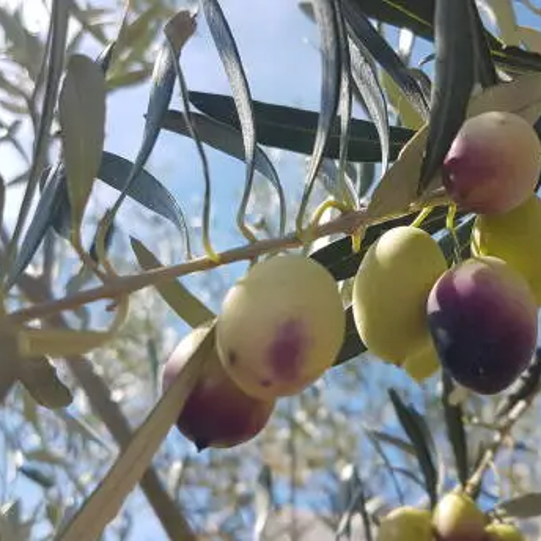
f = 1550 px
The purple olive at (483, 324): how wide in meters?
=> 0.017m.
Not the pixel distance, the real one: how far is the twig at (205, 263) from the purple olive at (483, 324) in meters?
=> 0.049m.
